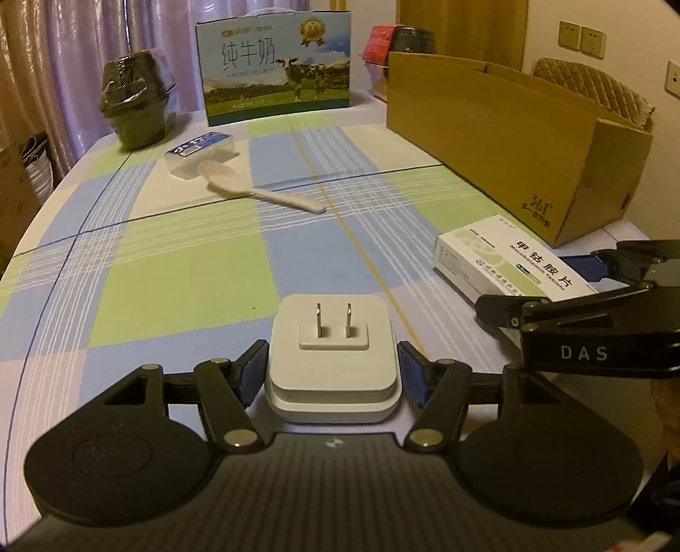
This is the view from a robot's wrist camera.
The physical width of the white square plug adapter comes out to 56 millimetres.
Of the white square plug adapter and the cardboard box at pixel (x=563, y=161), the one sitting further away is the cardboard box.
